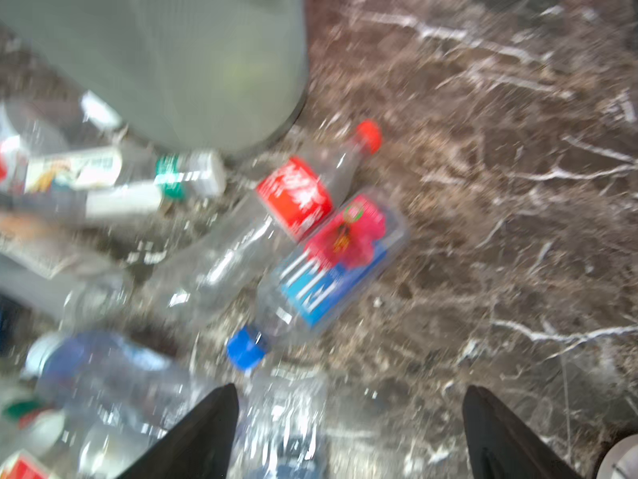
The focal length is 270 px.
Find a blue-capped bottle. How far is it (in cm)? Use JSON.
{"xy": [310, 288], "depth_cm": 20.7}
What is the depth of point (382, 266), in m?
0.230
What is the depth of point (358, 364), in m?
0.256
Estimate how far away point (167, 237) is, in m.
0.282
